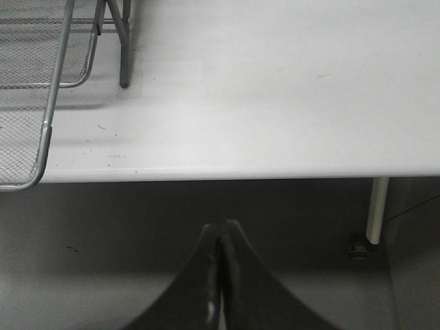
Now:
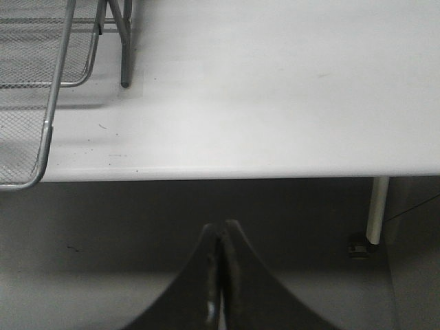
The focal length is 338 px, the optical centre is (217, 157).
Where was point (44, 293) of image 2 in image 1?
[43, 293]
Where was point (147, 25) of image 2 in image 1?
[146, 25]
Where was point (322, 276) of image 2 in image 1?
[322, 275]
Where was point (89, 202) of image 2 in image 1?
[88, 202]
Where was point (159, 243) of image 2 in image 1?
[159, 243]
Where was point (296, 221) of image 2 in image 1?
[296, 220]
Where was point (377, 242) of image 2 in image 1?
[376, 242]
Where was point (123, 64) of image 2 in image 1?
[122, 65]
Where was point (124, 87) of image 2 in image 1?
[123, 88]
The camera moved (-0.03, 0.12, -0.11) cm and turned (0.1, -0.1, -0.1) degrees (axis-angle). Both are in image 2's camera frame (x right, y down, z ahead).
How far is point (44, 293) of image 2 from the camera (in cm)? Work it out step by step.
In image 1: (43, 293)
Lens distortion: small
Corrected for the turn = (43, 293) rotated by (-0.1, 0.1, 0.1) degrees = (43, 293)
Parallax in x = 43 - 44 = -1 px, too small to triangulate
Depth by eye ≈ 103.2 cm
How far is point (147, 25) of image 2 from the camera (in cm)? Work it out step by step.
In image 1: (146, 25)
Lens distortion: small
Corrected for the turn = (146, 25) rotated by (-0.1, 0.1, 0.1) degrees = (147, 26)
Parallax in y = 26 - 25 = 1 px, too small to triangulate
Depth by eye ≈ 45.7 cm
